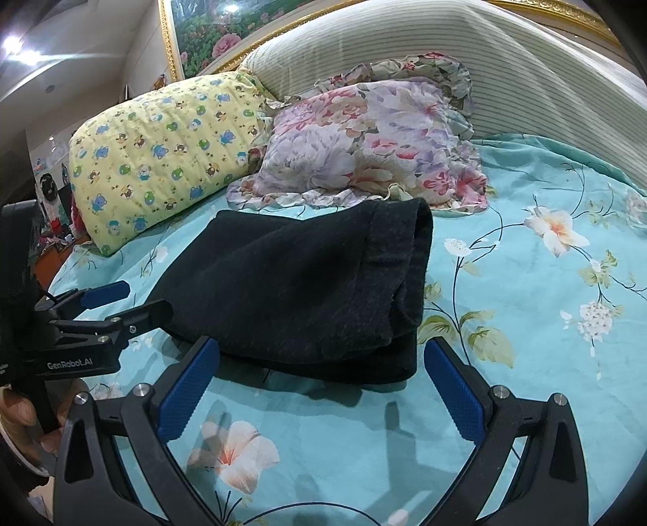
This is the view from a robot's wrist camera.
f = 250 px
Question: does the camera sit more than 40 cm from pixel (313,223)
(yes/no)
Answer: No

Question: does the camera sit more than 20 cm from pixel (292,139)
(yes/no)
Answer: Yes

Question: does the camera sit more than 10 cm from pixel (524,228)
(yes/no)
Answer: Yes

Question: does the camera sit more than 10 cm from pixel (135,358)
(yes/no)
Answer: Yes

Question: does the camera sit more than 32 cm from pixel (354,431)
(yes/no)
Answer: No

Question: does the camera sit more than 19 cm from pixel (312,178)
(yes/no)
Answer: Yes

